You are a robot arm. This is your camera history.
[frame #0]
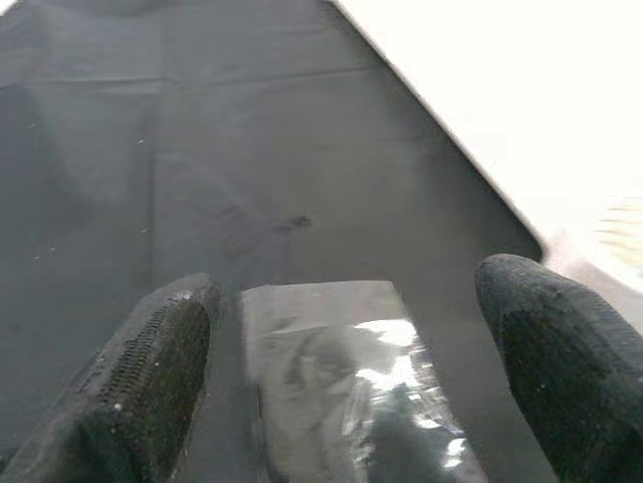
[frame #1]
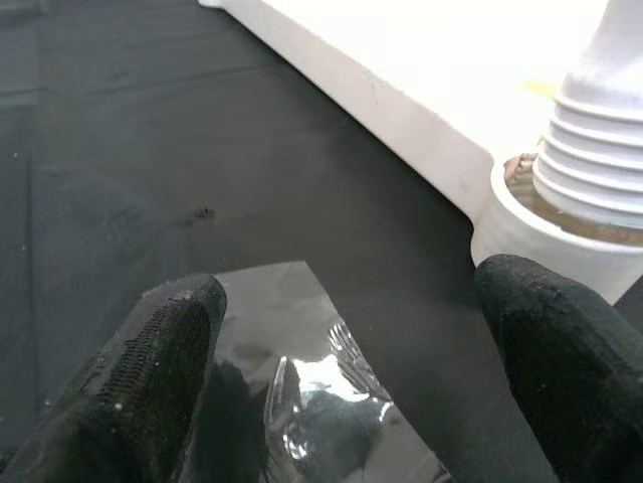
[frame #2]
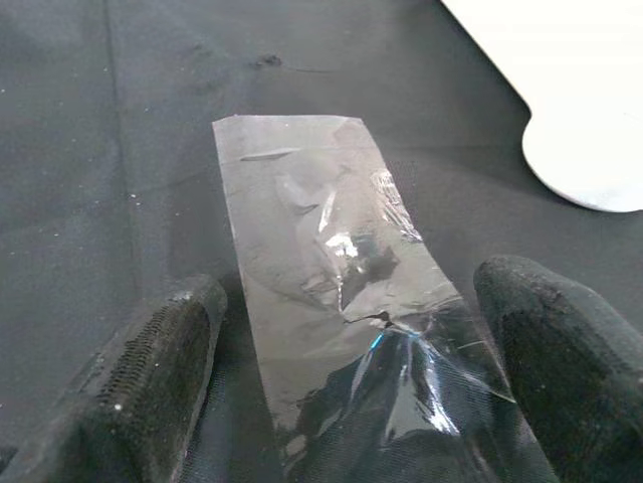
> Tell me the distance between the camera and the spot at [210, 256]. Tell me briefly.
That's 119 millimeters.
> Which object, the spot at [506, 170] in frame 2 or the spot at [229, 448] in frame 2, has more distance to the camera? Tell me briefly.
The spot at [506, 170] in frame 2 sits farther back.
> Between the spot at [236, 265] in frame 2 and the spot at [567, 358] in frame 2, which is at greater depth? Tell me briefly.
I think the spot at [236, 265] in frame 2.
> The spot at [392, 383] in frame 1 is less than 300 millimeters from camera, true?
Yes.
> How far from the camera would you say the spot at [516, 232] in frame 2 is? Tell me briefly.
142 millimeters, roughly.
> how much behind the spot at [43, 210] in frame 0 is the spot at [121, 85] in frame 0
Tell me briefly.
Approximately 96 millimeters.
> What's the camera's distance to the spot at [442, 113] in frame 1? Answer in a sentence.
The camera is 178 millimeters from the spot at [442, 113] in frame 1.
